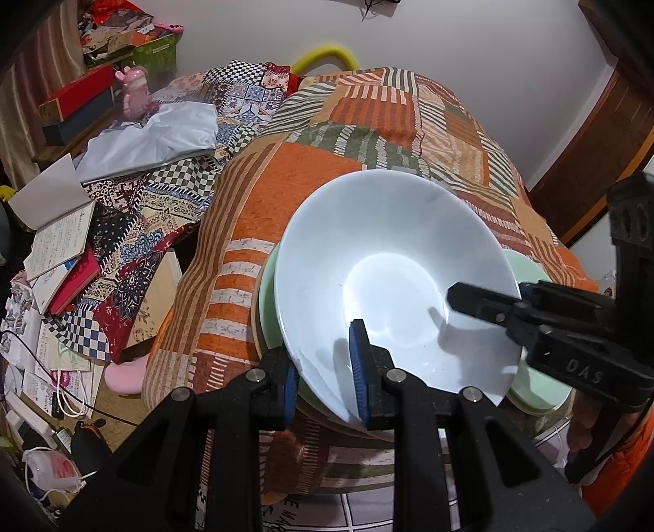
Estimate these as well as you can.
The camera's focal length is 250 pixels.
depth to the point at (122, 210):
39.2 cm
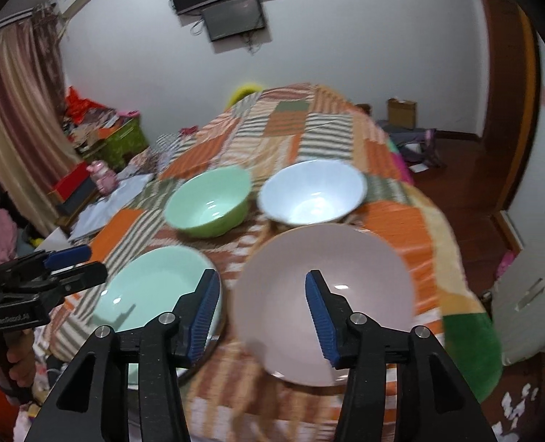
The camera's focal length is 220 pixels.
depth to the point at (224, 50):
121.1 cm
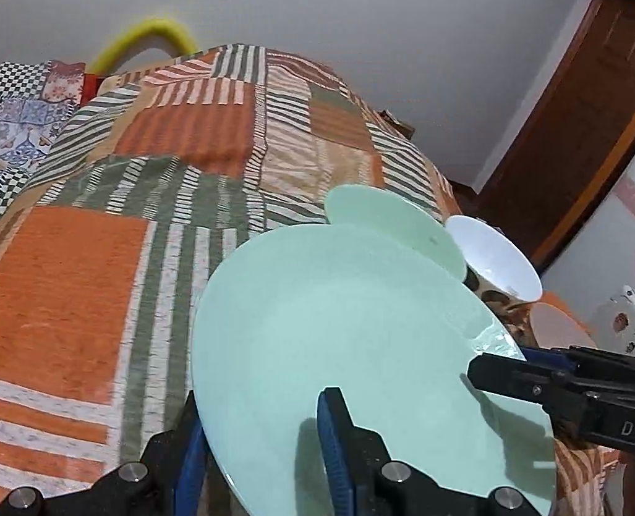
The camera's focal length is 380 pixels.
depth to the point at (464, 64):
179.2 cm
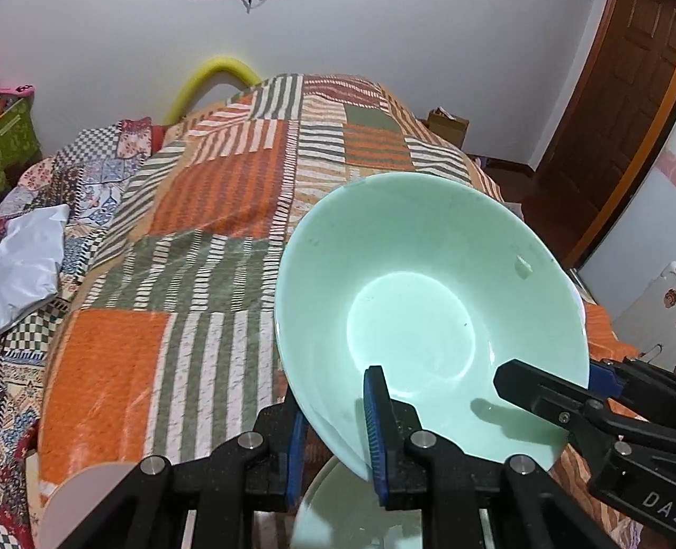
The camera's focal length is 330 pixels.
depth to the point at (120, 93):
107.3 cm
